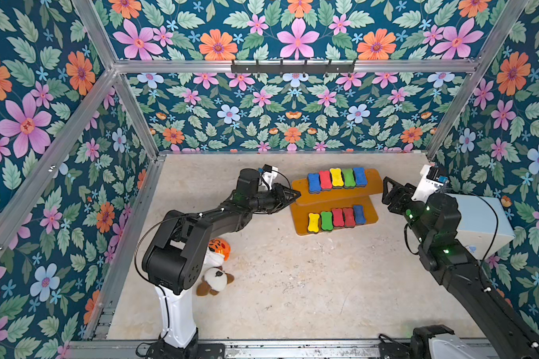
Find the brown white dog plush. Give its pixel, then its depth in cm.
(215, 279), 86.5 cm
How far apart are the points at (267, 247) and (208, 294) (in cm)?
23.0
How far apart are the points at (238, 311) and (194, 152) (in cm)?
69.8
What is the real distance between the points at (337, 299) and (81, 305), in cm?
74.7
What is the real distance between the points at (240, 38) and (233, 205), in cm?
52.1
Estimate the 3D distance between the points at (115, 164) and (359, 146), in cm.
95.9
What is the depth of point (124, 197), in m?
1.071
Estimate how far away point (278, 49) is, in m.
0.929
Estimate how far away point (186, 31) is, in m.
0.875
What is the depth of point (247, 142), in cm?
122.9
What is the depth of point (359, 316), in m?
0.824
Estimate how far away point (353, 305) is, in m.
0.843
